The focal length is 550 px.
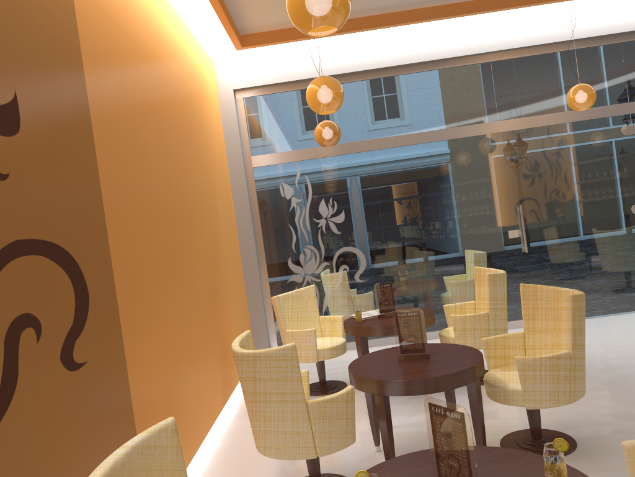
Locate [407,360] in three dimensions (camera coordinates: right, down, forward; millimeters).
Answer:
(591, 798, 3600)

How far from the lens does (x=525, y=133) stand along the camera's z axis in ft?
22.9

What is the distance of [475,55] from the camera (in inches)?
274

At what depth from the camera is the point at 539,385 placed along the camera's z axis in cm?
331

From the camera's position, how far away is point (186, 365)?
4.10 m

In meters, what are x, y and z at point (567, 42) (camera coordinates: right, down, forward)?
(3.15, -2.46, 6.91)

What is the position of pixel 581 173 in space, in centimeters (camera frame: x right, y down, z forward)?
(334, -82, 696)

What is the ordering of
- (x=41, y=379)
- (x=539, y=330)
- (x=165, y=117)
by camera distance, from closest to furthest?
(x=41, y=379), (x=539, y=330), (x=165, y=117)

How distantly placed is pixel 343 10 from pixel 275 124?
469 cm

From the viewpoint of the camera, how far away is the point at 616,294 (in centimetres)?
698

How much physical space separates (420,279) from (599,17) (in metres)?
3.94

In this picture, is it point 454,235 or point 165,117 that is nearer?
point 165,117

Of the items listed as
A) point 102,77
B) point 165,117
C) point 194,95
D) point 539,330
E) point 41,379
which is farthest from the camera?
point 194,95

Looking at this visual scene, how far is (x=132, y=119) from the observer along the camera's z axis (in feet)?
12.0

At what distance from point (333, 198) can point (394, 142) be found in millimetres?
1055

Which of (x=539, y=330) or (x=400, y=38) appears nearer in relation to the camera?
(x=539, y=330)

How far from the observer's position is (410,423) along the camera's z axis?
4322mm

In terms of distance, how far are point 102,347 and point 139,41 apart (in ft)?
7.79

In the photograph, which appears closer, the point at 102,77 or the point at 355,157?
the point at 102,77

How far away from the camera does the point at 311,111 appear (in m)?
7.04

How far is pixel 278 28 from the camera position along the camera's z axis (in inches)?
255

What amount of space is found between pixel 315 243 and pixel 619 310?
3943 millimetres

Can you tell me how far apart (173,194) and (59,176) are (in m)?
1.84
